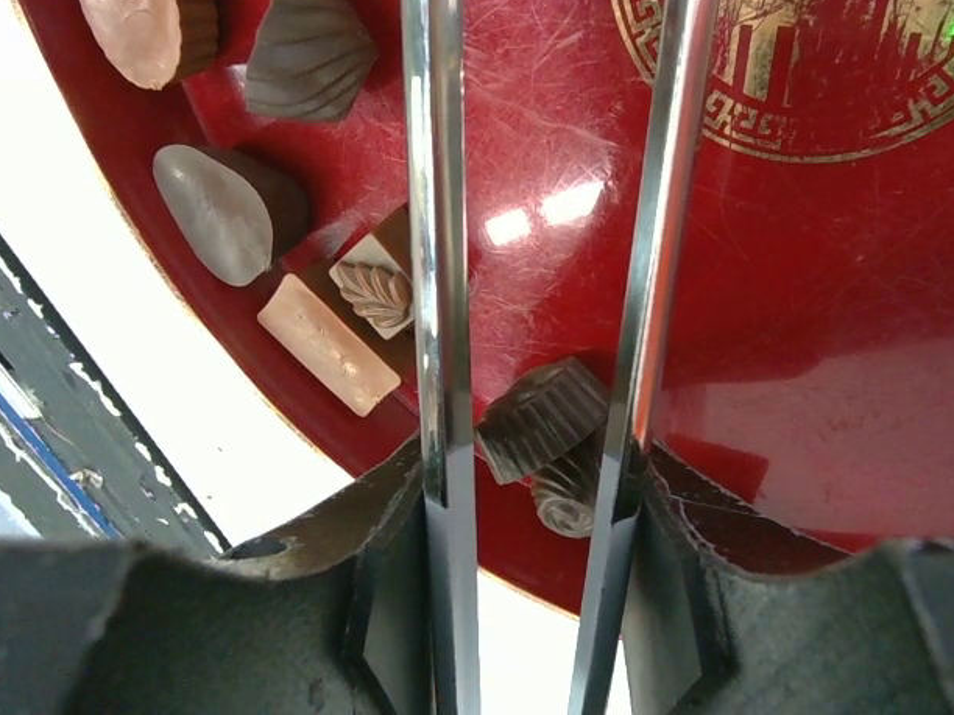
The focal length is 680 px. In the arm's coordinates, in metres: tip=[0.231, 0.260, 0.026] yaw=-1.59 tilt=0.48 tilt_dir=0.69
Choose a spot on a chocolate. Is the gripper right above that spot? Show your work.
Chocolate: pixel (151, 13)
Spot straight below the gripper: (533, 419)
Offset right in the picture ≈ -0.079 m
Offset up in the picture ≈ 0.080 m
Picture right, in the arm's axes = (cos(yaw), sin(yaw)) = (cos(-1.59), sin(-1.59)) = (-0.019, -1.000)
Picture up, in the arm's axes = (-sin(yaw), cos(yaw)) = (1.000, -0.019)
Move = offset right × picture right + offset up × picture up = -0.079 × (-0.019, -1.000) + 0.080 × (1.000, -0.019) = (0.082, 0.077) m
Goal = tip + move = (0.231, 0.260) + (0.082, 0.077) = (0.313, 0.337) m
Distance to move = √(0.082² + 0.077²) = 0.112 m
Lined up (within 0.02 m)? 0.112 ≥ 0.02, so no
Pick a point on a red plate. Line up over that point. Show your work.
Red plate: pixel (936, 373)
Spot straight below the gripper: (533, 419)
Offset right in the picture ≈ 0.079 m
Offset up in the picture ≈ 0.019 m
Picture right, in the arm's axes = (cos(yaw), sin(yaw)) = (cos(-1.59), sin(-1.59)) = (-0.019, -1.000)
Picture up, in the arm's axes = (-sin(yaw), cos(yaw)) = (1.000, -0.019)
Move = offset right × picture right + offset up × picture up = 0.079 × (-0.019, -1.000) + 0.019 × (1.000, -0.019) = (0.017, -0.079) m
Goal = tip + move = (0.231, 0.260) + (0.017, -0.079) = (0.248, 0.181) m
Distance to move = √(0.017² + (-0.079)²) = 0.081 m
Lined up to begin with (within 0.02 m)? 0.081 ≥ 0.02, so no
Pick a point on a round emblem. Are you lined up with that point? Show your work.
Round emblem: pixel (867, 52)
Spot straight below the gripper: (533, 419)
Offset right in the picture ≈ 0.053 m
Offset up in the picture ≈ 0.076 m
Picture right, in the arm's axes = (cos(yaw), sin(yaw)) = (cos(-1.59), sin(-1.59)) = (-0.019, -1.000)
Picture up, in the arm's axes = (-sin(yaw), cos(yaw)) = (1.000, -0.019)
Move = offset right × picture right + offset up × picture up = 0.053 × (-0.019, -1.000) + 0.076 × (1.000, -0.019) = (0.075, -0.054) m
Goal = tip + move = (0.231, 0.260) + (0.075, -0.054) = (0.306, 0.206) m
Distance to move = √(0.075² + (-0.054)²) = 0.092 m
Lined up (within 0.02 m)? 0.092 ≥ 0.02, so no
